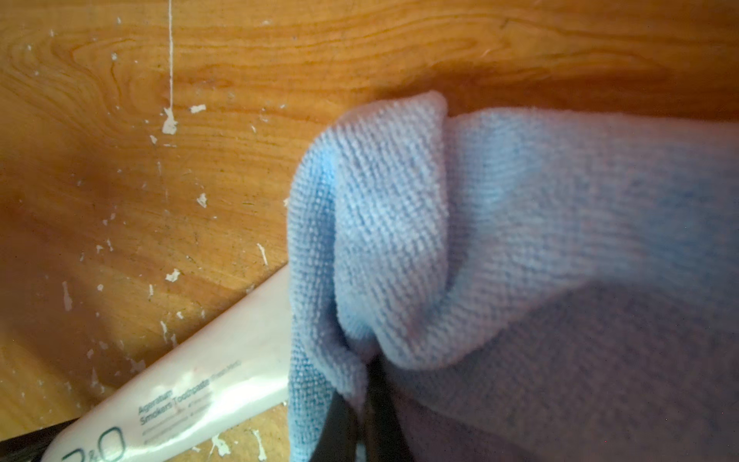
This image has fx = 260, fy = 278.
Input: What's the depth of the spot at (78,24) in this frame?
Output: 15.9 centimeters
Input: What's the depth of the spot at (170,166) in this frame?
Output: 13.9 centimeters
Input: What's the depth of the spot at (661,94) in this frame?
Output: 7.6 centimeters
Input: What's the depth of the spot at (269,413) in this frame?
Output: 12.5 centimeters
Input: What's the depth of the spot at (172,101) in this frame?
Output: 13.7 centimeters
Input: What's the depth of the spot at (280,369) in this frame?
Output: 11.5 centimeters
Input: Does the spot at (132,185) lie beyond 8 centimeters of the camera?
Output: yes
